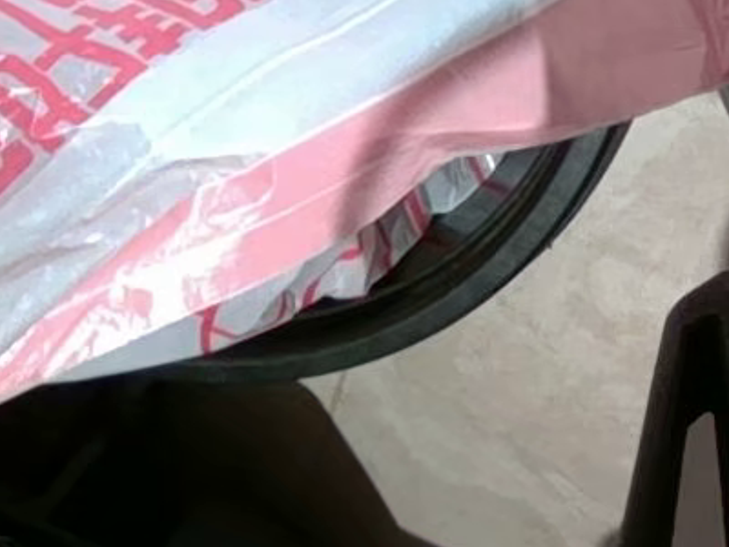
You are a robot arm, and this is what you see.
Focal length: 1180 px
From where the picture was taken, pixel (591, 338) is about 0.617 m away.
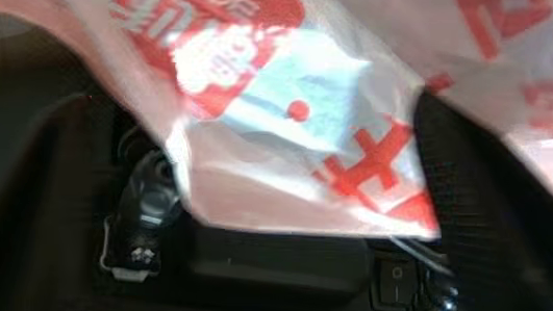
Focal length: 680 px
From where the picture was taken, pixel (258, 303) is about 0.323 m away.
